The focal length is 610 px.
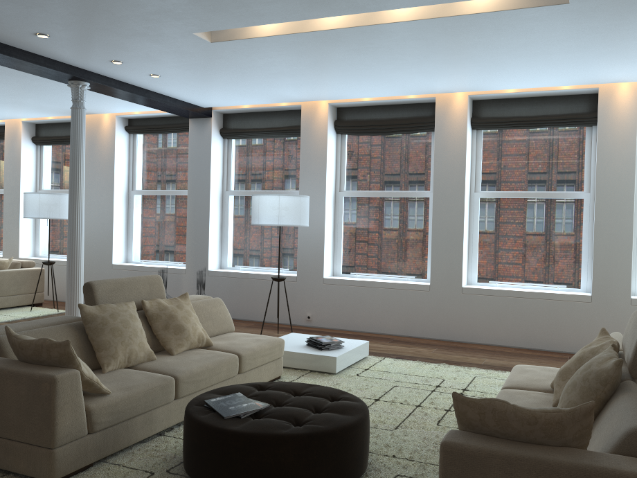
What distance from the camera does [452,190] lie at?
750 cm

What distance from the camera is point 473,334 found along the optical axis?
7410 millimetres

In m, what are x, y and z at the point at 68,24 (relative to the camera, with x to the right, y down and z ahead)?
(-2.08, -1.79, 5.12)

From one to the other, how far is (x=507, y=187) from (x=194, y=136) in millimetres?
4489

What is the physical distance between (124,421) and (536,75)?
5.15 m

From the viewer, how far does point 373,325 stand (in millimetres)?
7929

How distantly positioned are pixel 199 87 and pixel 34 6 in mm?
2793

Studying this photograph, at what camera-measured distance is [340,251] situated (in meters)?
8.46

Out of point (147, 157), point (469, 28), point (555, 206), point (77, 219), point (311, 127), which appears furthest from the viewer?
point (147, 157)

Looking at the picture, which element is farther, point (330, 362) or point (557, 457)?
point (330, 362)

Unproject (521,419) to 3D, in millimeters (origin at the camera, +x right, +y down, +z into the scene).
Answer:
(749, 667, 2268)

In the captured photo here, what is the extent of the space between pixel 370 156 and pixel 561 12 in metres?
4.03

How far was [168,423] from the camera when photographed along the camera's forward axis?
13.0 ft

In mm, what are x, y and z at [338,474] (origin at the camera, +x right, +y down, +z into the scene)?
(101, 1201, 3135)

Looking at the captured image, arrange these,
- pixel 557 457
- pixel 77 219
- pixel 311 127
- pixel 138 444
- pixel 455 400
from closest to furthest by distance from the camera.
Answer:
pixel 557 457
pixel 455 400
pixel 138 444
pixel 77 219
pixel 311 127

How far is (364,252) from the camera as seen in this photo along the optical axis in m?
8.33

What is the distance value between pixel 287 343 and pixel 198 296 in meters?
1.08

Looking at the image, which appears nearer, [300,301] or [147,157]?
[300,301]

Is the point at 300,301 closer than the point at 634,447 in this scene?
No

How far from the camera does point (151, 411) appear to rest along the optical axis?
3.82 meters

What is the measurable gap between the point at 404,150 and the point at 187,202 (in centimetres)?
328

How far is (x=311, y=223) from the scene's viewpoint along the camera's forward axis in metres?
8.27

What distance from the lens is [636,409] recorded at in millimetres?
2447
